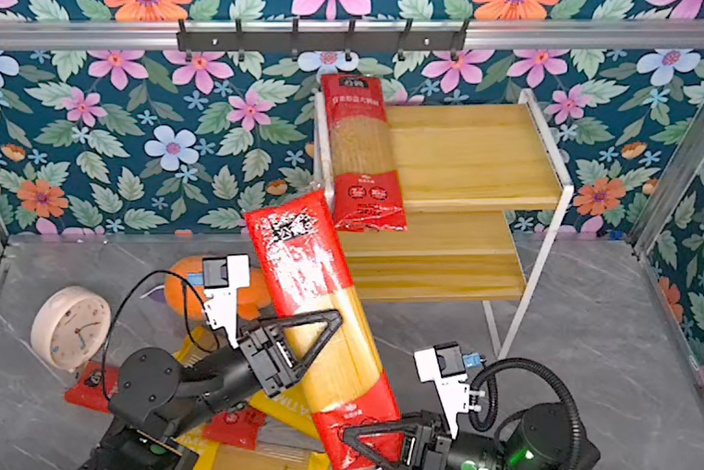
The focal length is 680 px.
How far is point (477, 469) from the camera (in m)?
0.66
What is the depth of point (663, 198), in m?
1.16
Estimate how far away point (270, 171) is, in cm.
115.8
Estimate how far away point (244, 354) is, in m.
0.64
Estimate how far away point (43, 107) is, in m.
1.05
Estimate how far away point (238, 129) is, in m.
1.10
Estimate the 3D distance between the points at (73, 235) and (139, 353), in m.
0.73
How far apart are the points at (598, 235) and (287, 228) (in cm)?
82.3
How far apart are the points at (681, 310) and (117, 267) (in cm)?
98.6
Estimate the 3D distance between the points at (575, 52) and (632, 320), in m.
0.44
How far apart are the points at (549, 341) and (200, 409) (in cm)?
67.1
